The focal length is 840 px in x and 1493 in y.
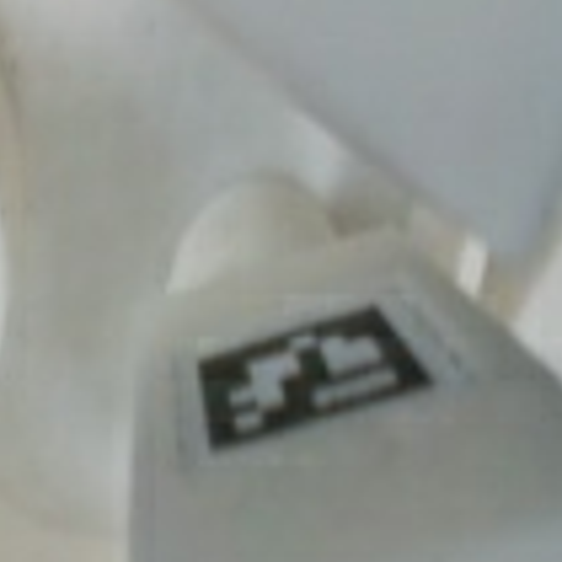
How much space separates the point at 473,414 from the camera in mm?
71

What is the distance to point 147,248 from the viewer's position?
140mm

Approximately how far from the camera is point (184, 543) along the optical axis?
0.210 feet

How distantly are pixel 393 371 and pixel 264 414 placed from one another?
1.2 cm

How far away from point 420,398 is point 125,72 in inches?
2.83

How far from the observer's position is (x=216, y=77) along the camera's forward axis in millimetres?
135

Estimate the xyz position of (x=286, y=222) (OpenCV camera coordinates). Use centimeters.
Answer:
(0.1, -0.5, 13.8)

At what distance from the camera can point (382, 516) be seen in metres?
0.06

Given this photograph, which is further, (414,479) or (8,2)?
(8,2)

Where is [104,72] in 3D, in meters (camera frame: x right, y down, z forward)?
(-0.028, -0.019, 0.131)

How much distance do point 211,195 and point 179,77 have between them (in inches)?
0.51

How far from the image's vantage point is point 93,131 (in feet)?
0.44

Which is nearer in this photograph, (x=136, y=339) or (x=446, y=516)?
(x=446, y=516)

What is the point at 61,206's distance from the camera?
0.446 feet

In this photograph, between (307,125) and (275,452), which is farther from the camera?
(307,125)

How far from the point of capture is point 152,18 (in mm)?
130

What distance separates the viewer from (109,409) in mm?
145

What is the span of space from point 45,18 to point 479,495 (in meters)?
0.09

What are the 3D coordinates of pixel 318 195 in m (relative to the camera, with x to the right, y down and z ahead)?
(0.006, -0.008, 0.143)
